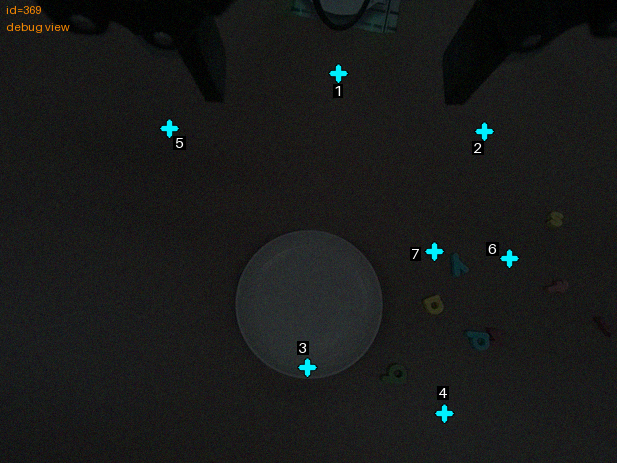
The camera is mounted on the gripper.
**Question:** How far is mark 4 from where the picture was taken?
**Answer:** 19.4in

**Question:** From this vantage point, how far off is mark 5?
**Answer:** 23.5in

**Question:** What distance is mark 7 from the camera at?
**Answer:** 22.0in

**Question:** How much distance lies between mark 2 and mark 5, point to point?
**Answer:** 20.5in

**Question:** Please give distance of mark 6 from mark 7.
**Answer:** 4.6in

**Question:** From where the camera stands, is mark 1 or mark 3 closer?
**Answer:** mark 3

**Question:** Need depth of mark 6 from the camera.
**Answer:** 22.1in

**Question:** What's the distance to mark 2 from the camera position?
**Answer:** 24.6in

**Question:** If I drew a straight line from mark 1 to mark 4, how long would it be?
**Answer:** 21.8in

